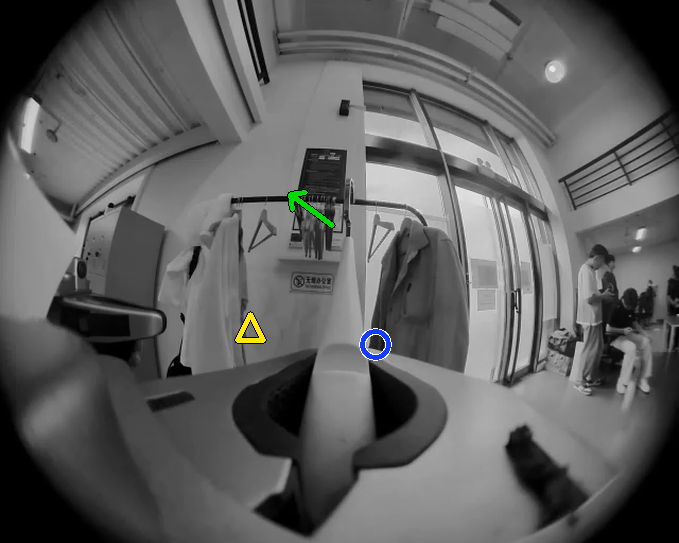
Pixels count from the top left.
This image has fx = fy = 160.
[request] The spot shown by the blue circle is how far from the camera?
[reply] Approximately 75.2 cm.
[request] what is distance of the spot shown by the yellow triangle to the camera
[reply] Approximately 85.1 cm.
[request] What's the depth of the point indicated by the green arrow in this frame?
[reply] Approximately 95.4 cm.
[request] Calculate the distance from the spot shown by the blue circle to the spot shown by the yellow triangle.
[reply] Approximately 71.3 cm.
